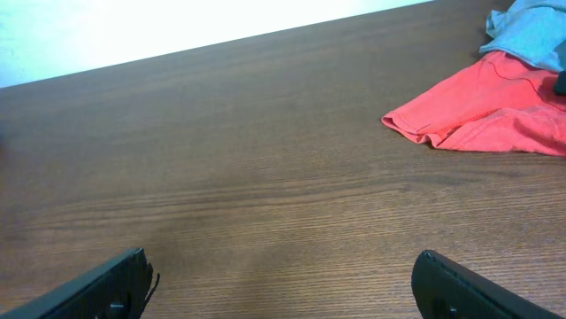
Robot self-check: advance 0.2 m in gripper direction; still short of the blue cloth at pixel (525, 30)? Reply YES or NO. YES.
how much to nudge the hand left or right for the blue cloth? 0.297 m to the right.
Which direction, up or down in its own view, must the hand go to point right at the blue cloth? Up.
